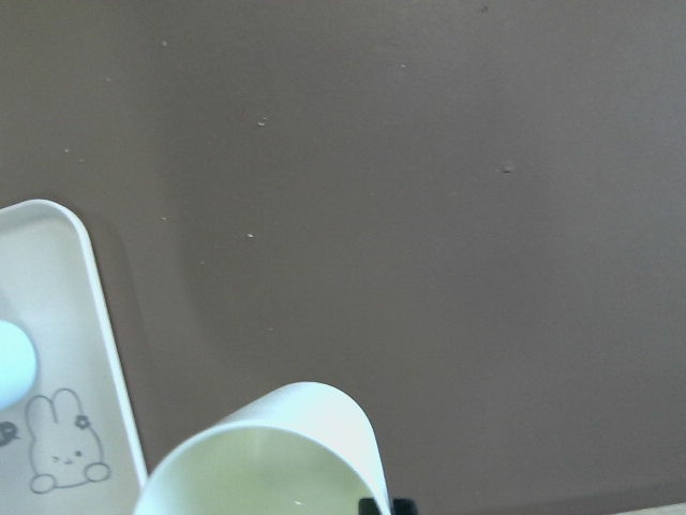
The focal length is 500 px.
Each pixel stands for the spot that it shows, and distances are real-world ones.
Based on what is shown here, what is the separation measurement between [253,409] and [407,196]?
0.492 ft

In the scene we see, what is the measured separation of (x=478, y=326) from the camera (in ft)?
0.934

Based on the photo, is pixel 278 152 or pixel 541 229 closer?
pixel 541 229

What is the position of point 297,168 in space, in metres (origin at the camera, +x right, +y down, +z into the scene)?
(-0.029, -0.053, 0.304)

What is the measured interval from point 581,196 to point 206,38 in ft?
0.811

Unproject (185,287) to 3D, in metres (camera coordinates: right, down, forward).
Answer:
(-0.100, 0.020, 0.313)

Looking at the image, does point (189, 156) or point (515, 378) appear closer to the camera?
point (515, 378)

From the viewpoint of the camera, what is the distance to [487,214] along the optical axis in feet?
0.936

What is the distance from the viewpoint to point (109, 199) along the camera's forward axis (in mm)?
323

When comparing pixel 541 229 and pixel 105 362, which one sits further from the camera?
pixel 105 362

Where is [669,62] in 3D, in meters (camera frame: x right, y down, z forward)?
(0.179, -0.107, 0.272)

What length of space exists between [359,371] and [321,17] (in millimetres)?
216

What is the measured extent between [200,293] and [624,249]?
0.817 ft

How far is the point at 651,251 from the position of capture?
271 millimetres

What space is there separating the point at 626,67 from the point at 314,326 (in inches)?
9.09

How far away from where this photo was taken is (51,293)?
1.068 ft

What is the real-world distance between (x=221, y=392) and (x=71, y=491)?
4.83 inches

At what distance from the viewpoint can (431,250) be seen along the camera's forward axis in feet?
0.951

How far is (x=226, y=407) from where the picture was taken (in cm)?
30.7

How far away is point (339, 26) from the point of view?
302mm

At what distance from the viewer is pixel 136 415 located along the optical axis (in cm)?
31.6
